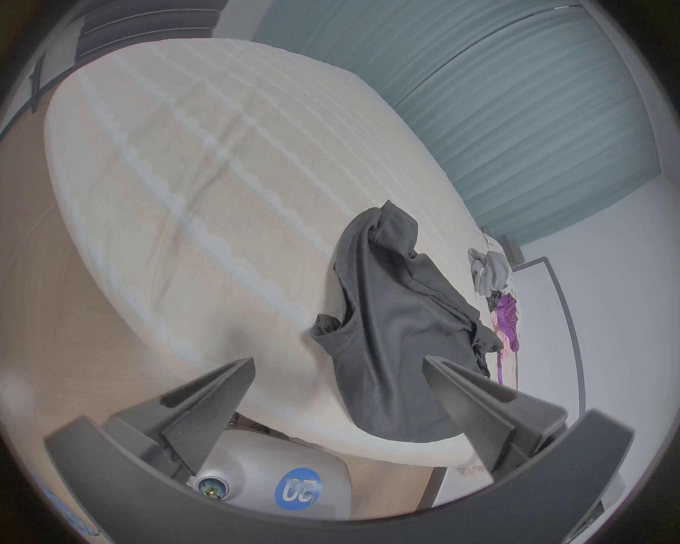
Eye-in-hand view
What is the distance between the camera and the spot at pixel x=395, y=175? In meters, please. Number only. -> 0.394
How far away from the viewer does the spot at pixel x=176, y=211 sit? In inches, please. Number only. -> 4.5
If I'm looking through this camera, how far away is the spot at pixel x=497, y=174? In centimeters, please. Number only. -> 108.9
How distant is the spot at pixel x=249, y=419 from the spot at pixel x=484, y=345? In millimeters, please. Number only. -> 502
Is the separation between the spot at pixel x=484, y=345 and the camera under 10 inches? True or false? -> false
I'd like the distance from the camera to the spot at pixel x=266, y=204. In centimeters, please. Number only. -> 16.8
